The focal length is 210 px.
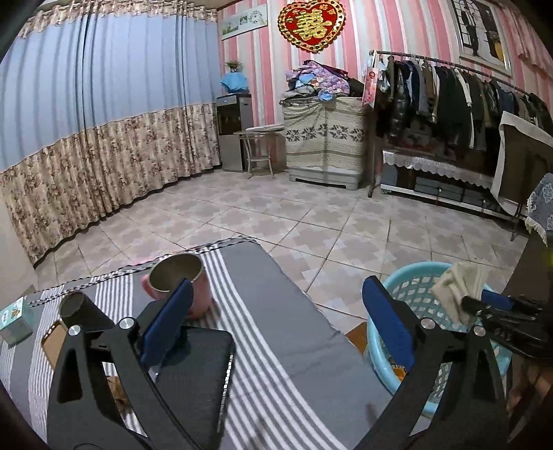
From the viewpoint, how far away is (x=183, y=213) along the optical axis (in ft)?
5.580

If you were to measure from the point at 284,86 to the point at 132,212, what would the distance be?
2199 mm

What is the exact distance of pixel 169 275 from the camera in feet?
0.834

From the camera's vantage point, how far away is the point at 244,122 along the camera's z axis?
2.466m

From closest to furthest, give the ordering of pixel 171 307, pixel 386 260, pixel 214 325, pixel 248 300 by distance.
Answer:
pixel 171 307, pixel 214 325, pixel 248 300, pixel 386 260

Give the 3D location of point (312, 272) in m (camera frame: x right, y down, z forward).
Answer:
(0.174, 0.252, 1.002)

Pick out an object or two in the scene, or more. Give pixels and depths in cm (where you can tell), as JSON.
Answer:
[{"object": "phone", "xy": [52, 343]}, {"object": "grey striped cover", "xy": [294, 346], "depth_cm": 21.4}, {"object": "pink cup", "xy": [180, 277]}, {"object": "beige cloth", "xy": [456, 287]}, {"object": "light-blue plastic basket", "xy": [408, 280], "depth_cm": 28.0}, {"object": "black case", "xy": [197, 374], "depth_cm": 16.7}]

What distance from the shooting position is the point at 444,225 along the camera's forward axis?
4.098ft

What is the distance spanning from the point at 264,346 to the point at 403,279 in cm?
22.1

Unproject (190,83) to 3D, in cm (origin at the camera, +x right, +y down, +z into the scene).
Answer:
(-108.3, -172.1, 214.6)

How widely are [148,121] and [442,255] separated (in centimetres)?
289.8

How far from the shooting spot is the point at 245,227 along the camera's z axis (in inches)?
55.99

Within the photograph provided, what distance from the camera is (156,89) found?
5.953 ft

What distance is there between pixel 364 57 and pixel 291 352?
2468 mm

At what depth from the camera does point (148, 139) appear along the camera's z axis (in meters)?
1.965

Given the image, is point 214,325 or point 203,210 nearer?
point 214,325

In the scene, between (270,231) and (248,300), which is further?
(270,231)

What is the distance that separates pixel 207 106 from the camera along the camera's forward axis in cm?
245.9
